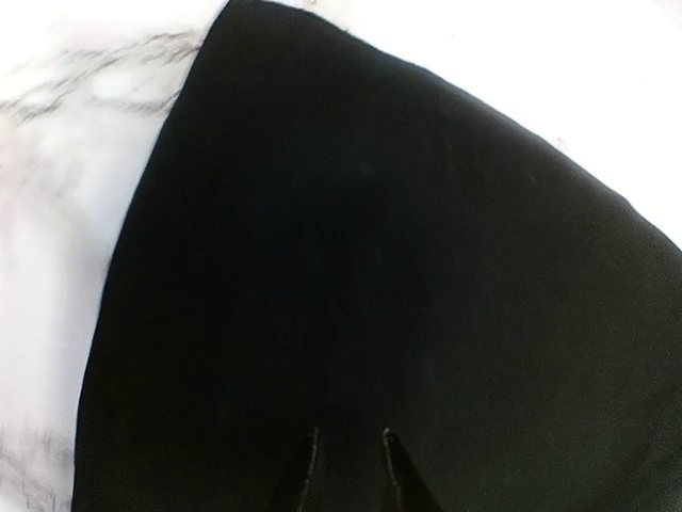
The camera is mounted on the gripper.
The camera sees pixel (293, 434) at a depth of 10.8 cm.
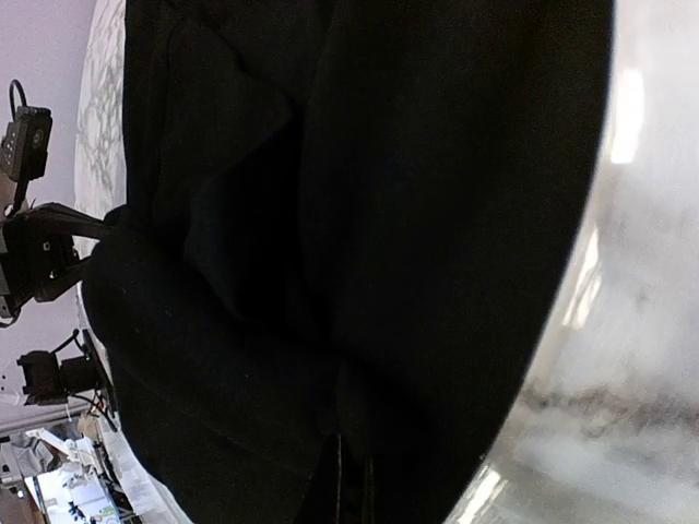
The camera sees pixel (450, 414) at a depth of 8.9 cm.
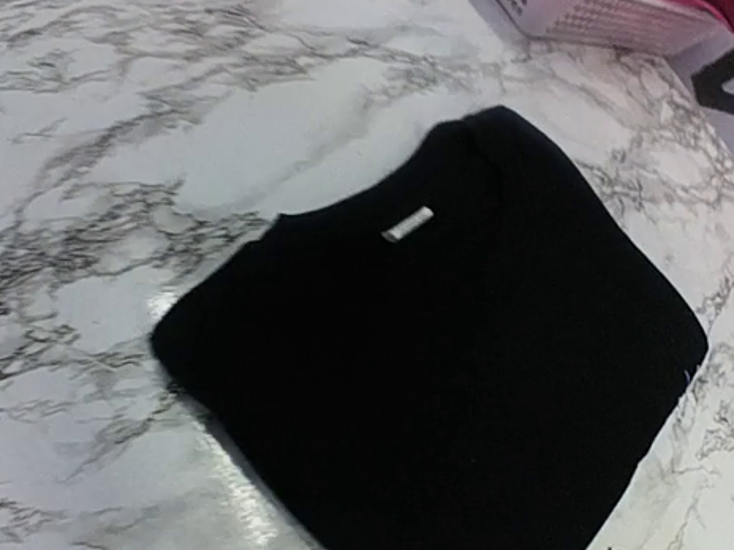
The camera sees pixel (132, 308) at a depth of 25.2 cm.
